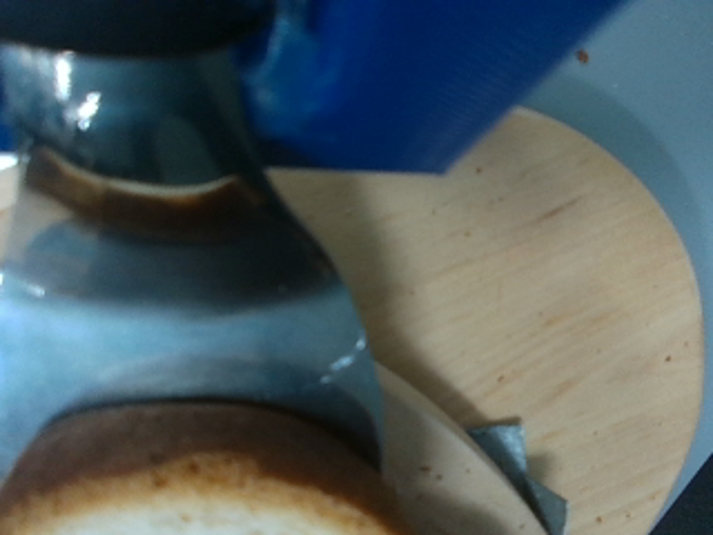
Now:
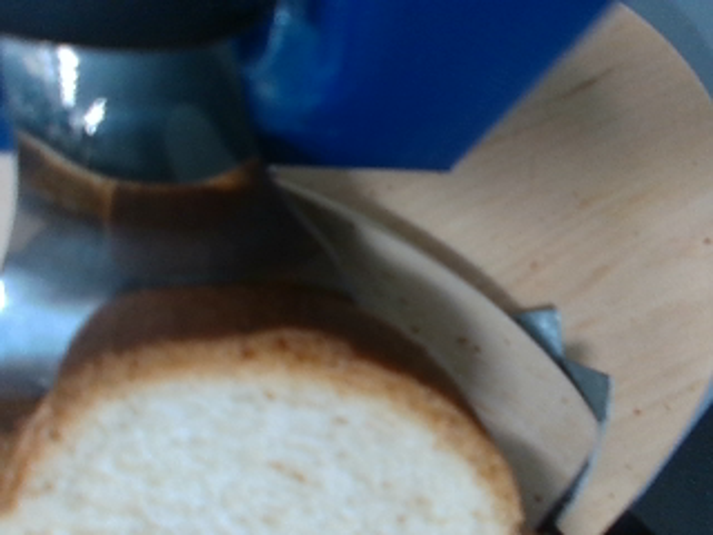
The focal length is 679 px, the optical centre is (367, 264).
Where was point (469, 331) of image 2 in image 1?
[431, 459]
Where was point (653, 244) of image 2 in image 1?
[616, 361]
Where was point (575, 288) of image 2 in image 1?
[540, 402]
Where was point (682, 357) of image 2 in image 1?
[643, 468]
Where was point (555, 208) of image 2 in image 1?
[522, 327]
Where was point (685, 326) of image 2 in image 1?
[646, 438]
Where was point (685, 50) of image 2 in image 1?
[653, 169]
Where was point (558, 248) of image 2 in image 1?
[524, 364]
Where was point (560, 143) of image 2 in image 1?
[527, 267]
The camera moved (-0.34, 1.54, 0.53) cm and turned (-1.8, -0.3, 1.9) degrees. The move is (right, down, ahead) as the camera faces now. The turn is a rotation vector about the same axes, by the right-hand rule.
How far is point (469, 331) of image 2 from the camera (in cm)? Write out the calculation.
Same point in image 1: (431, 459)
Lens distortion: small
With the camera's turn undone = (431, 459) rotated by (1.8, 0.3, -1.9) degrees = (440, 434)
Disparity in y = 434 − 331 = 103 px
Pixels from centre = 434 − 264 = 170 px
Depth = (focal length × move down − pixels from centre × move ahead) ÷ disparity = (679 × 1.54 − 170 × 0.53) ÷ 103 = (1045.66 − 90.1) ÷ 103 = 955.56 ÷ 103 = 9.3 cm
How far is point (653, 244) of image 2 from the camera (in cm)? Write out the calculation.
Same point in image 1: (616, 361)
Lens distortion: small
With the camera's turn undone = (616, 361) rotated by (1.8, 0.3, -1.9) degrees = (622, 331)
Disparity in y = 331 − 244 = 87 px
Pixels from centre = 331 − 264 = 67 px
Depth = (focal length × move down − pixels from centre × move ahead) ÷ disparity = (679 × 1.54 − 67 × 0.53) ÷ 87 = (1045.66 − 35.51) ÷ 87 = 1010.15 ÷ 87 = 11.6 cm
